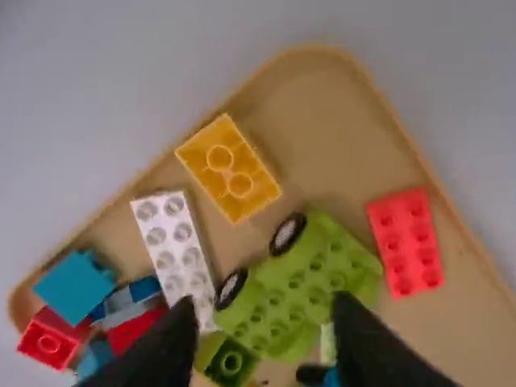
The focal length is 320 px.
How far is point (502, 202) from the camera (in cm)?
19.3
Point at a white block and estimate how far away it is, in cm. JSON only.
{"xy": [174, 251], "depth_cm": 19.1}
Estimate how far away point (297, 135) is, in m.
0.177
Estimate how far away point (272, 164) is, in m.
0.182
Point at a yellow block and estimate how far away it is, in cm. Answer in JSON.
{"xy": [229, 169], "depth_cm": 16.1}
